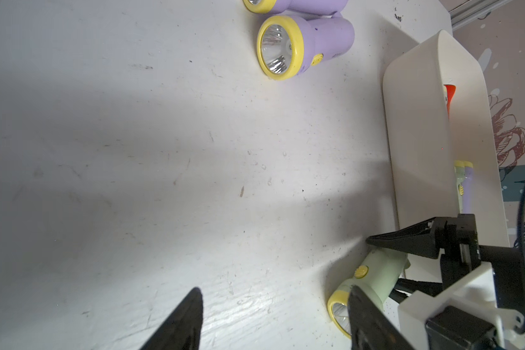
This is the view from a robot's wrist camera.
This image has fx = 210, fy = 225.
**Are my finger tips less than 200 mm off from the lilac flashlight at <323, 2>?**
No.

